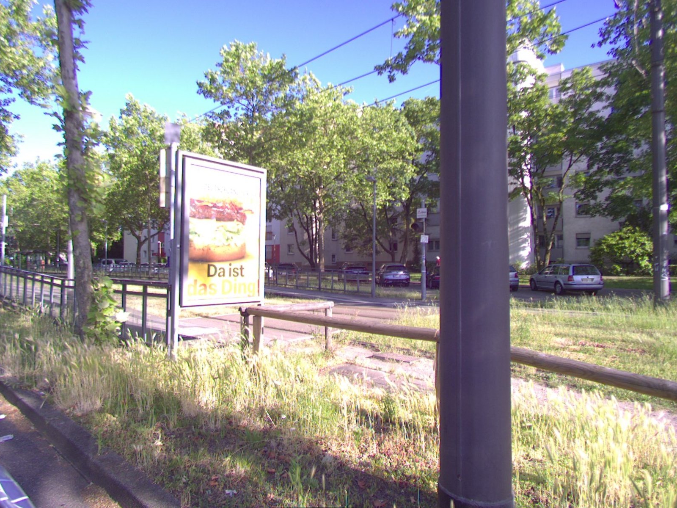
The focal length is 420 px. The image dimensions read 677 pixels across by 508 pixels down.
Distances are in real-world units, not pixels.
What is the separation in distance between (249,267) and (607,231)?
4025cm

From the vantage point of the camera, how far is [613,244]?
33398 millimetres

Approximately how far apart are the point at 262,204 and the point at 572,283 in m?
17.7

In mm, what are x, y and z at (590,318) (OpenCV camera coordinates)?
(5799, 1436, 10017)

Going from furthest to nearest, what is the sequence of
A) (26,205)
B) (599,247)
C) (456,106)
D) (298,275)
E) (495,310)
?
(26,205)
(599,247)
(298,275)
(495,310)
(456,106)

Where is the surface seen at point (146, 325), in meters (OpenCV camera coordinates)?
(-4.05, 1.46, 8.72)

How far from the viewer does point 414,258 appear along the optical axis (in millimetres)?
45681

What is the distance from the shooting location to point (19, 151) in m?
24.6

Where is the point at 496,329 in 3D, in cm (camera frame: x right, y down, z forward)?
(296, 138, 812)

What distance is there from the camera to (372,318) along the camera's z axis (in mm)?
10637

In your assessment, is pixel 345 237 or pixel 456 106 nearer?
pixel 456 106

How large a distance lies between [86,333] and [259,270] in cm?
366

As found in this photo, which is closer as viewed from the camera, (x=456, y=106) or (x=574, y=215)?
(x=456, y=106)

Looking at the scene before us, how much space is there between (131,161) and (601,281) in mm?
28152

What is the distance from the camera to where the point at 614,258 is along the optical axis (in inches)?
1321

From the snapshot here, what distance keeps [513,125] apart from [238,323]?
8.48 m

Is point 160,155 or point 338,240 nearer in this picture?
point 160,155

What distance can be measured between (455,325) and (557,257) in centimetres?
3603

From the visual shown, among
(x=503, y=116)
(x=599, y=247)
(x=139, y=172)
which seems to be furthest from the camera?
(x=599, y=247)

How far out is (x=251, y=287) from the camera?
19.9 feet

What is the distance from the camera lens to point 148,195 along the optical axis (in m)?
36.4

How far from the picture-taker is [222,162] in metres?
5.73

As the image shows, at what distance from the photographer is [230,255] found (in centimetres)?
580
